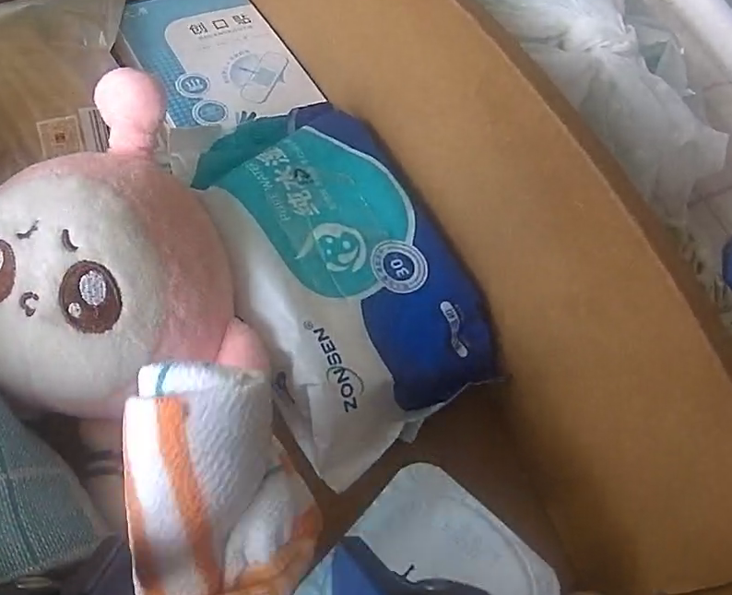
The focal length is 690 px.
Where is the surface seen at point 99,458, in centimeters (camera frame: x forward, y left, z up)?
(20.8, 8.6, -5.2)

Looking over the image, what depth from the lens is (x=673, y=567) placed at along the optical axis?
20.1cm

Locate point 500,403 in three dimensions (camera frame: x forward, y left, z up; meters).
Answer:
(0.266, -0.053, -0.040)

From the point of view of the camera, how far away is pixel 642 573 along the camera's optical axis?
0.704 ft

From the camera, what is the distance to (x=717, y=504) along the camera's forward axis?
7.20 inches

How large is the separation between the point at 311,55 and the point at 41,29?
122 mm

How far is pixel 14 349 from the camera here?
0.180 m

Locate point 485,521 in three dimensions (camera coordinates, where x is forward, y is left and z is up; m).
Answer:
(0.187, -0.036, -0.062)

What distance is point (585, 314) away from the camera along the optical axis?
0.709 ft

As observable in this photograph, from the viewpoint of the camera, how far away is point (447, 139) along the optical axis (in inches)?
9.81

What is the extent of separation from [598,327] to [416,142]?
0.332 ft

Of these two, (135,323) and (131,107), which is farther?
(131,107)

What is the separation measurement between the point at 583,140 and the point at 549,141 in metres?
0.012

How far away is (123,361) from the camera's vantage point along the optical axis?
18.6 cm

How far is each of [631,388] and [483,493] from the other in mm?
75

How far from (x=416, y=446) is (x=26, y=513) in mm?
140

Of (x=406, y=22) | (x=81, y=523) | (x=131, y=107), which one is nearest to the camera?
(x=81, y=523)

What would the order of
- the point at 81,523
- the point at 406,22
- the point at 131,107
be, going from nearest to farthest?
the point at 81,523, the point at 131,107, the point at 406,22

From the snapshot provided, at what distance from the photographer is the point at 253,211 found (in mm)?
230

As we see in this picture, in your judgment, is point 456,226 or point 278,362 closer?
point 278,362

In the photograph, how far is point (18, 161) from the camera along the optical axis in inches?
9.62

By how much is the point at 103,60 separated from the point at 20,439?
0.175 meters

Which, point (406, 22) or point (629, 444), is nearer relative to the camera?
point (629, 444)
